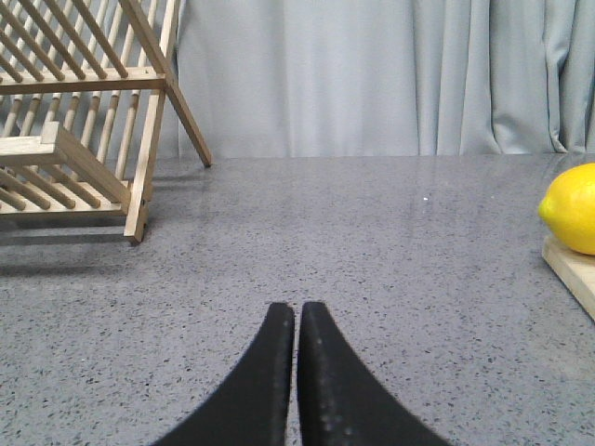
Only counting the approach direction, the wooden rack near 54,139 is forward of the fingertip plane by 20.8 centimetres.
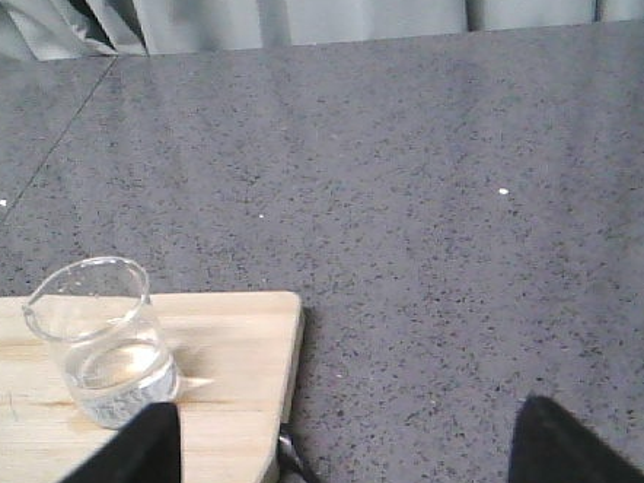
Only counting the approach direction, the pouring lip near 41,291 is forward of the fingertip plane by 17.4 centimetres.
